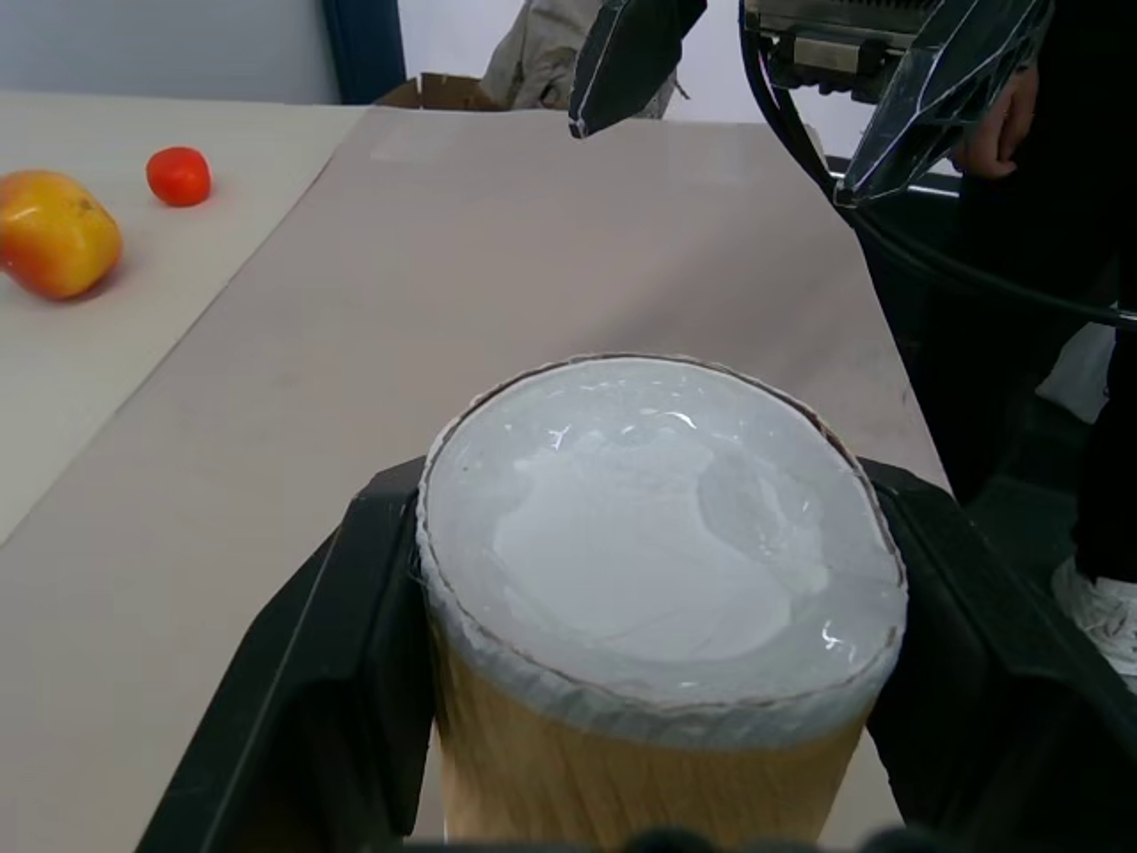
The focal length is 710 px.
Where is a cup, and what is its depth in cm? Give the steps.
Pixel: (658, 534)
Endpoints: (424, 603), (907, 596)
Apparent size = sqrt((907 - 424)**2 + (603 - 596)**2) = 483 px
True size ~ 4.5 cm
Distance from the camera = focal length * true size / apparent size = 710 * 4.5 / 483 = 6.6 cm
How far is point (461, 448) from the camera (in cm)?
7.6
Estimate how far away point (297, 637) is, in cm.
6.2
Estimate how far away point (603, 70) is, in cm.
15.1
